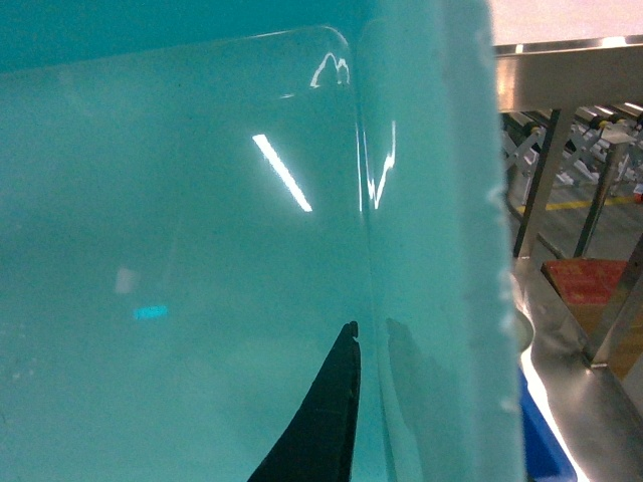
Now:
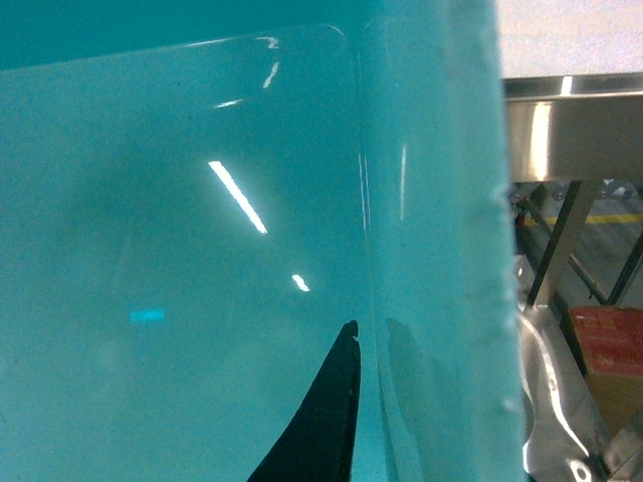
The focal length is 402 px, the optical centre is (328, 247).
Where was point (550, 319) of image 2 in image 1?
[532, 267]
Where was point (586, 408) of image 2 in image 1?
[568, 325]
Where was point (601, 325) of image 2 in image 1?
[571, 271]
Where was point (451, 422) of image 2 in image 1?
on the gripper
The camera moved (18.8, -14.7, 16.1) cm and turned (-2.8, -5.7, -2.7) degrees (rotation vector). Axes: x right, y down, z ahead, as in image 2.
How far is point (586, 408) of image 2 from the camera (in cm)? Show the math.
Same point in image 1: (568, 325)
Lens distortion: small
Corrected for the turn = (568, 325) rotated by (2.8, 5.7, 2.7) degrees = (619, 322)
Shift in y = 322 - 408 = -86 px
Pixels from centre = 322 - 247 = 75 px
Depth = (focal length × move down - pixels from centre × move ahead) / shift = (402 × (-14.7) - 75 × 16.1) / (-86) = (-5909.4 - 1207.5) / (-86) = -7116.9 / (-86) = 82.8 cm
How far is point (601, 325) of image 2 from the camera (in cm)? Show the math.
Same point in image 1: (571, 271)
Lens distortion: small
Corrected for the turn = (571, 271) rotated by (2.8, 5.7, 2.7) degrees = (628, 265)
Shift in y = 265 - 325 = -60 px
Pixels from centre = 265 - 247 = 18 px
Depth = (focal length × move down - pixels from centre × move ahead) / shift = (402 × (-14.7) - 18 × 16.1) / (-60) = (-5909.4 - 289.8) / (-60) = -6199.2 / (-60) = 103.3 cm
